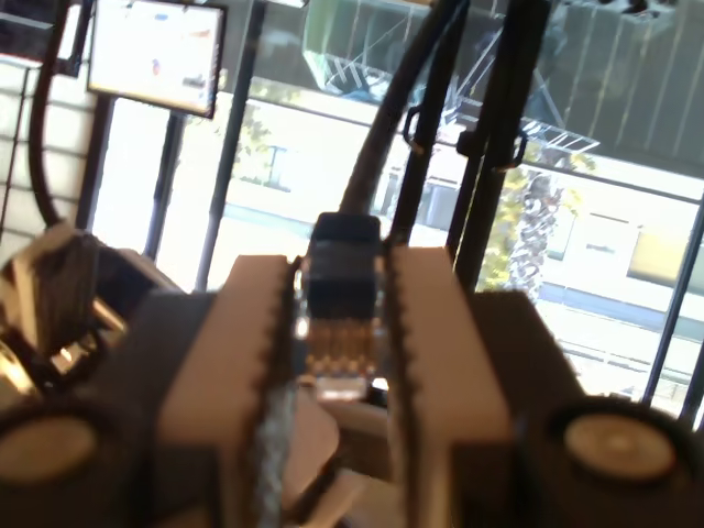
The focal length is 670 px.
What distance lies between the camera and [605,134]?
3.030 metres

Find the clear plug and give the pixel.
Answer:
(342, 342)

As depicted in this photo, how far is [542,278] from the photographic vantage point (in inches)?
120.17

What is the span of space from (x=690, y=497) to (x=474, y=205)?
8.060 ft

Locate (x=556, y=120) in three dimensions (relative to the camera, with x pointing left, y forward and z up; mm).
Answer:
(-932, 3039, 667)

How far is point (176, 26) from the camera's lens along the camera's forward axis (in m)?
2.082

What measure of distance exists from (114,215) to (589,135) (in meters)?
2.087

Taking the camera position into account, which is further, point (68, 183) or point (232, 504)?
point (68, 183)

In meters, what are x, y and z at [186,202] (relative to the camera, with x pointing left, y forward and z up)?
(0.682, 2.808, 0.274)

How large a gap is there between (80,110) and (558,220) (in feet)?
6.765

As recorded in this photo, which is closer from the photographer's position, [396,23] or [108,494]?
[108,494]

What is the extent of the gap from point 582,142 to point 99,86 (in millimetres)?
2046

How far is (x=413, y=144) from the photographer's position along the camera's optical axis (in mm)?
2368

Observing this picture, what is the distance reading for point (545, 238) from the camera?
3030mm

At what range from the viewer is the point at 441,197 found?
8.427ft

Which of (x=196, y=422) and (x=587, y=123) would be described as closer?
(x=196, y=422)

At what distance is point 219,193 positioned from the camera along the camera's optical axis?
109.94 inches

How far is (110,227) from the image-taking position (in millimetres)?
2744
